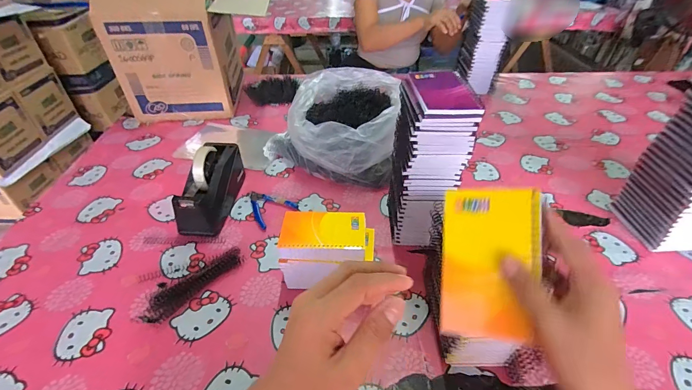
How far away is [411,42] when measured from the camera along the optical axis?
1374mm

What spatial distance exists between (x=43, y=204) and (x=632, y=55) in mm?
2877

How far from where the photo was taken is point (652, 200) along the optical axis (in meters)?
0.622

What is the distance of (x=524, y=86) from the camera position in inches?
48.96

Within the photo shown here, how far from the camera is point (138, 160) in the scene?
878 mm

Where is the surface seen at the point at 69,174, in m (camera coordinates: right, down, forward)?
(-0.689, -0.051, 0.829)

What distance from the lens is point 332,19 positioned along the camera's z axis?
2.082 m

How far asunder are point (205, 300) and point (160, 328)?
71mm

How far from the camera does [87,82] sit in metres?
2.203

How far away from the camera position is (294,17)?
7.007 ft

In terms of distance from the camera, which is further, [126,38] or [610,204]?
[126,38]

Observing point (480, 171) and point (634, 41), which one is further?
point (634, 41)

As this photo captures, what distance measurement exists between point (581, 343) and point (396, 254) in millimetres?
402

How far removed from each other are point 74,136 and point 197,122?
5.526ft

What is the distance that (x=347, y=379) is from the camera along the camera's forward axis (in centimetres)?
22.4

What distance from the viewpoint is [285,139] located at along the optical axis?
2.808 ft

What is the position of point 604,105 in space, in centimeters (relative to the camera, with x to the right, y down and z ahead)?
(85.6, -29.7, 110.1)

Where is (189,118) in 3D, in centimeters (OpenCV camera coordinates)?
(-47.7, -23.4, 101.4)

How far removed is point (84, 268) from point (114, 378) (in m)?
0.243

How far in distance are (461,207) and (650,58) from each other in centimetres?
234.1

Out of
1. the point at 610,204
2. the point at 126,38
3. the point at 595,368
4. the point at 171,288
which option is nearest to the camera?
the point at 595,368

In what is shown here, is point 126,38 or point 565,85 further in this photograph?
point 565,85

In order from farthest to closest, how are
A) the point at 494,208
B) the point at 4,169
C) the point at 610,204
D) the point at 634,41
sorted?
the point at 634,41 → the point at 4,169 → the point at 610,204 → the point at 494,208
